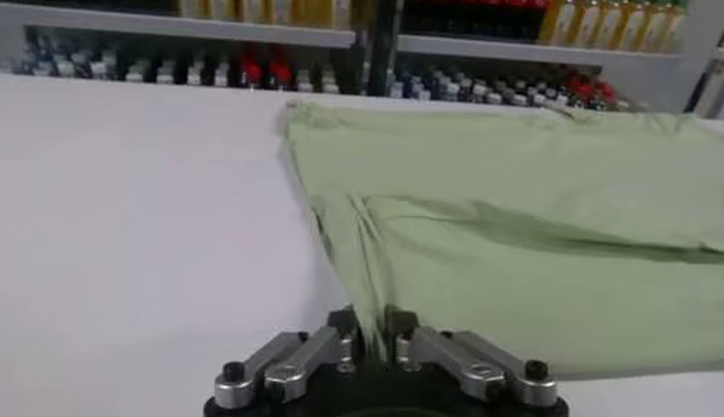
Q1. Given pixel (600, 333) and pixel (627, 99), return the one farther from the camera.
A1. pixel (627, 99)

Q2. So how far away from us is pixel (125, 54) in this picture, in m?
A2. 1.25

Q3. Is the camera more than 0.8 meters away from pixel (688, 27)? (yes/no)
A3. Yes.

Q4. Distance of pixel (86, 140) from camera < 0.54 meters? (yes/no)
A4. Yes.

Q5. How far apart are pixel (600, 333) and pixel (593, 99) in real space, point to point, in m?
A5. 1.36

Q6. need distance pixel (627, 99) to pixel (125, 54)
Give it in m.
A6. 1.53

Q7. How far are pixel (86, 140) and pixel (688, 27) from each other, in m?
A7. 1.62

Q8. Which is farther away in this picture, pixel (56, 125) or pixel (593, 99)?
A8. pixel (593, 99)

